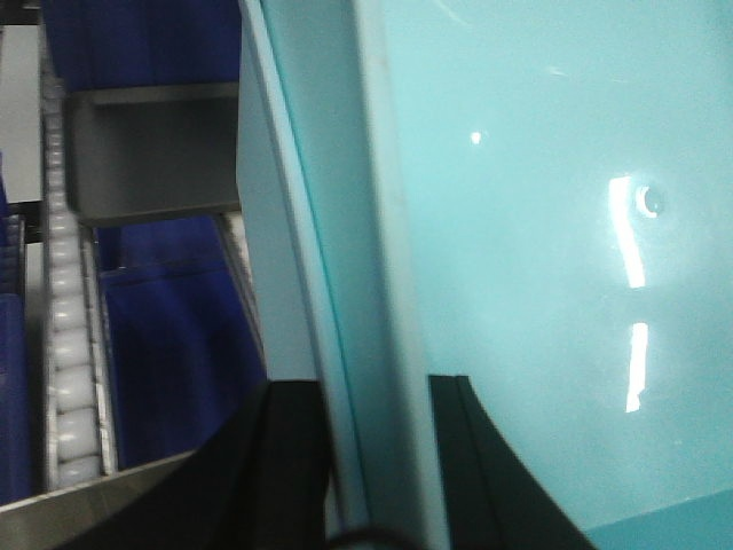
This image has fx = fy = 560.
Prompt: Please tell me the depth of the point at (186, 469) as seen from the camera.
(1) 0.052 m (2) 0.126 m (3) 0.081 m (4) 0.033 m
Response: (3)

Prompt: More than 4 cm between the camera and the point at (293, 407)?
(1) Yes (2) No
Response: (1)

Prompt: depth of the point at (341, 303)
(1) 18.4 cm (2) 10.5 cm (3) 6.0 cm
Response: (2)

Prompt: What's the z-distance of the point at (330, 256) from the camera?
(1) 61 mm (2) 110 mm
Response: (2)

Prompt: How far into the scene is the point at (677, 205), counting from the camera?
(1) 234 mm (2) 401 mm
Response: (1)

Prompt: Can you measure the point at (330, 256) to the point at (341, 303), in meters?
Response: 0.011 m

